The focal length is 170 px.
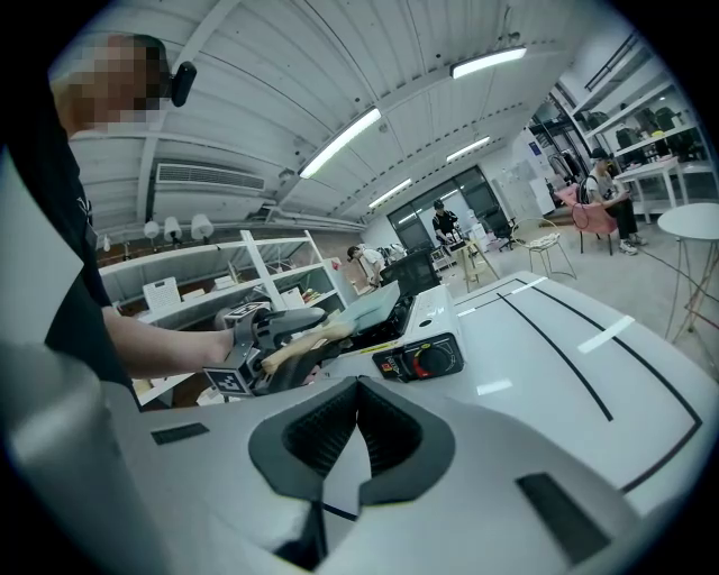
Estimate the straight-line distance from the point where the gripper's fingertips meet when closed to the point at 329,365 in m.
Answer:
0.265

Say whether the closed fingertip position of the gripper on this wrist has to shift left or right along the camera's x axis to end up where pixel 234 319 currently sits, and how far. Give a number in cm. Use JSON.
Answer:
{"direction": "left", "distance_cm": 19.2}

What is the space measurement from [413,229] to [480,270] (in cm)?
227.3

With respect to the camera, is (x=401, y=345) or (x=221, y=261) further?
(x=221, y=261)

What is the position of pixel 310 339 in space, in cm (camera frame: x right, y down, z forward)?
(-7.3, 6.9, 24.2)

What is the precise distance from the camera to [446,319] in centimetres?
25.4

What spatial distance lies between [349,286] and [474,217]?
12.956ft

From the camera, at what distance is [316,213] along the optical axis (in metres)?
3.753

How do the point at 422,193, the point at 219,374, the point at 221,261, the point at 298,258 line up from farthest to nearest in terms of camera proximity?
the point at 422,193, the point at 298,258, the point at 221,261, the point at 219,374

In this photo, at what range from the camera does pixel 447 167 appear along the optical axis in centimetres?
376.1

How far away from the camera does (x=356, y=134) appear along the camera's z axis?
1.509 meters

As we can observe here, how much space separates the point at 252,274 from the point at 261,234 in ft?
2.855

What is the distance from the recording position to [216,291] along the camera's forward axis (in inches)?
43.14

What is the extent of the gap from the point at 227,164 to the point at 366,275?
393.9cm

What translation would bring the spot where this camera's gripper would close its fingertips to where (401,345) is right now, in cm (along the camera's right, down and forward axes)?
(7.2, 2.9, 15.0)

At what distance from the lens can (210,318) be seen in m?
1.375

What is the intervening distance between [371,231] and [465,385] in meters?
4.628

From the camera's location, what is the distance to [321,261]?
2.401 m

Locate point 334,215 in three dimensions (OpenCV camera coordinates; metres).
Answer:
(-0.640, -1.954, 4.016)

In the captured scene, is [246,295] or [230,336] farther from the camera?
[246,295]

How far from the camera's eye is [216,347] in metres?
0.199

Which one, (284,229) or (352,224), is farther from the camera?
(352,224)

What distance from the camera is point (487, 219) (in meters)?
3.307

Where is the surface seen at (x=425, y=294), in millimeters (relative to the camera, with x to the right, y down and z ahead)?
(179, 5, 449)

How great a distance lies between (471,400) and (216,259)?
2000 mm

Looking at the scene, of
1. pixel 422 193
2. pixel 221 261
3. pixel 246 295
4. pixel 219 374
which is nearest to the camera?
pixel 219 374

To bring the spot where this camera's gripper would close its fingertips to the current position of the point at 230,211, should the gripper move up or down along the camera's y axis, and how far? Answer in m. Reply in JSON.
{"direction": "up", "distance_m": 1.085}
